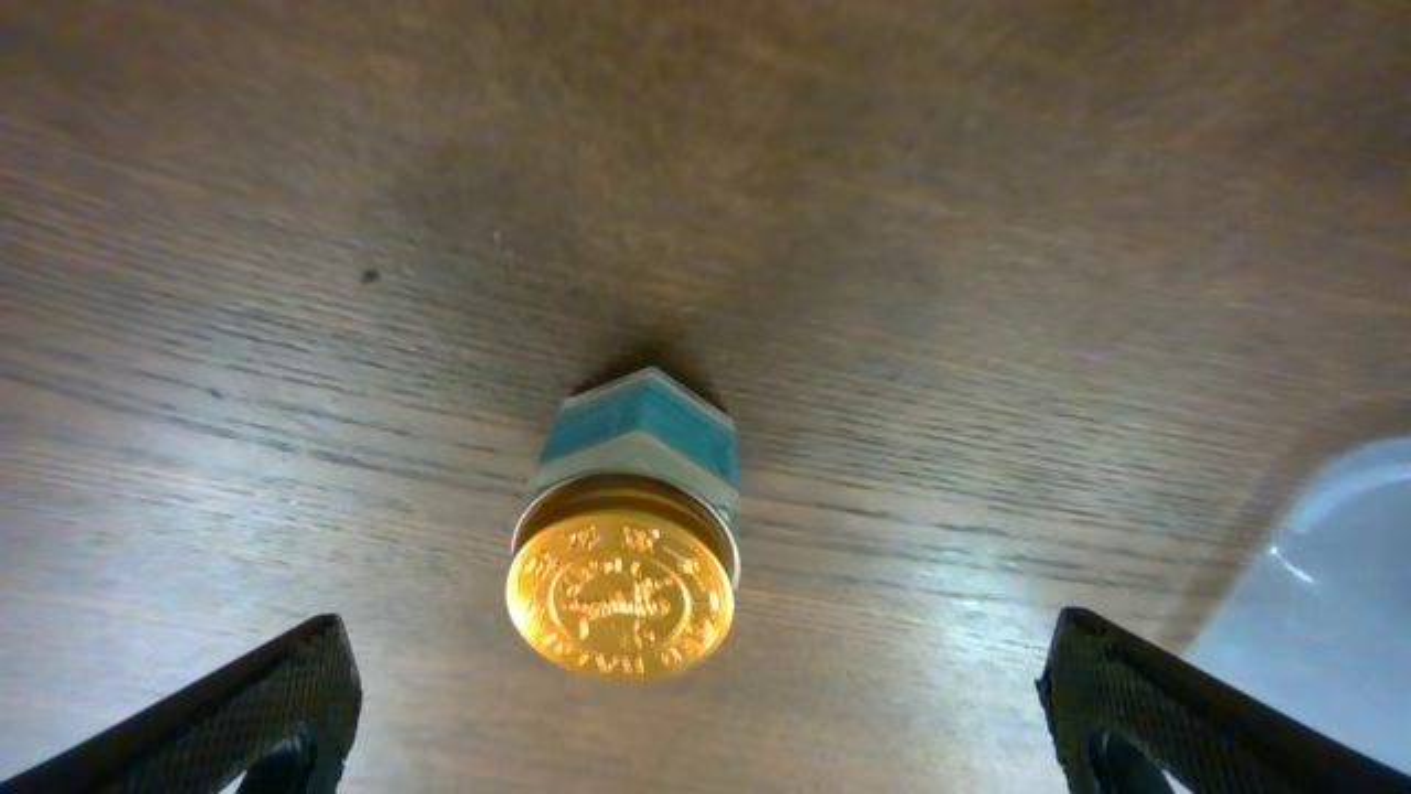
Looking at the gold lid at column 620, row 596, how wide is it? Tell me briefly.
roughly 3.7 centimeters

